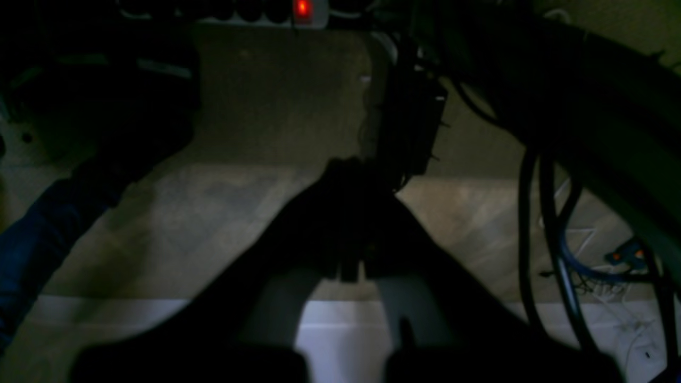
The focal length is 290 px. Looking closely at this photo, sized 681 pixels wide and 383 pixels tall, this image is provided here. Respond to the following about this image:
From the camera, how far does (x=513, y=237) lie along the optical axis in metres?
0.871

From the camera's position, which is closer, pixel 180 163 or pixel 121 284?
pixel 180 163

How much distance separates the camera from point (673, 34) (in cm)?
53.9

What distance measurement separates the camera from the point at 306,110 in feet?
1.950

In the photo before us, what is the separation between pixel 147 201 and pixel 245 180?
0.264 m

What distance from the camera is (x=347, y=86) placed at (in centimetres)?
56.6

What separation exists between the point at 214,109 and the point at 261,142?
0.111 m

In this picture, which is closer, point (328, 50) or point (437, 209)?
point (328, 50)

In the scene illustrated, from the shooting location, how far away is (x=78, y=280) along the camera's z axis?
0.906m

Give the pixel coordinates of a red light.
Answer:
(303,7)

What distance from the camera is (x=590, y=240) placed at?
2.845 ft

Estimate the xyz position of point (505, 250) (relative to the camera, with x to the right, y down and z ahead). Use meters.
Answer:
(0.499, 0.176, 0.902)

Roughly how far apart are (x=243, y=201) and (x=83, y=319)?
67.5 centimetres

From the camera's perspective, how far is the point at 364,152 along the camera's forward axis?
25.75 inches

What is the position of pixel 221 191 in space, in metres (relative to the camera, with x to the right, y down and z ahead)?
(-0.306, -0.008, 0.710)

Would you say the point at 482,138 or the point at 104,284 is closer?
the point at 482,138

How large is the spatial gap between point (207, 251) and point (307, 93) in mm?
562

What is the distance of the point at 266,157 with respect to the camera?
2.152ft
